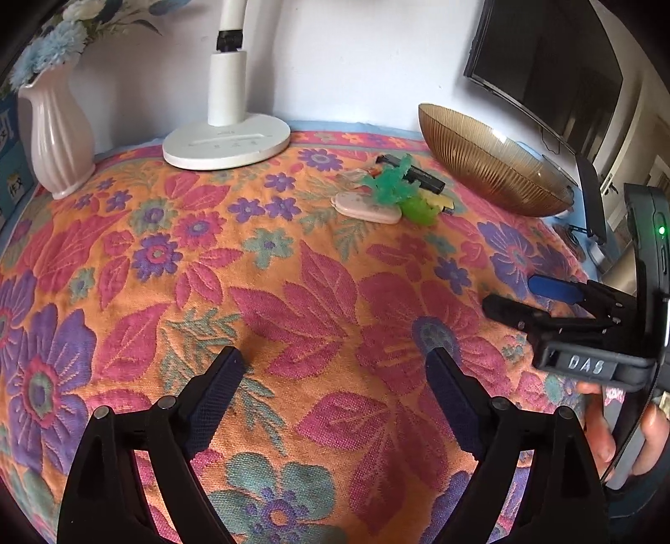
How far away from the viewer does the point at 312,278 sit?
0.505 feet

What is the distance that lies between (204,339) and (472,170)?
28.9cm

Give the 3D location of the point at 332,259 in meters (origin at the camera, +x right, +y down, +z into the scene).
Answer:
(0.000, -0.013, 0.167)

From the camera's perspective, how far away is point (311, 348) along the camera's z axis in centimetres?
12.6

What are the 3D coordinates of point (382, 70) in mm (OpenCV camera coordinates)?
(88, -359, 328)

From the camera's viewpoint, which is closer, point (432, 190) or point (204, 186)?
point (204, 186)

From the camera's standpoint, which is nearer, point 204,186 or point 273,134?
point 204,186

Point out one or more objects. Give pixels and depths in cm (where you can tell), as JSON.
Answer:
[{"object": "dark screen", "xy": [545, 55]}, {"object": "amber ribbed bowl", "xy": [490, 168], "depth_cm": 21.0}, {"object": "pink ribbed vase", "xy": [59, 130]}, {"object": "lamp", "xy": [226, 142], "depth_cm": 22.8}]

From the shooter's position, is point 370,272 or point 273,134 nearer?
point 370,272

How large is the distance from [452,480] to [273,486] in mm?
86

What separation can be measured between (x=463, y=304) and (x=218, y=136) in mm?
293

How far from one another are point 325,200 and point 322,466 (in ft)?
0.620

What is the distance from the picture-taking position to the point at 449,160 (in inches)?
10.06

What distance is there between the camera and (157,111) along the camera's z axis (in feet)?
0.849

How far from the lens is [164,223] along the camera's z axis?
16.3 cm

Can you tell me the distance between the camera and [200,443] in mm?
63

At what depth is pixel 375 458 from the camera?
95 millimetres

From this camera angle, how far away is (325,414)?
0.347 feet
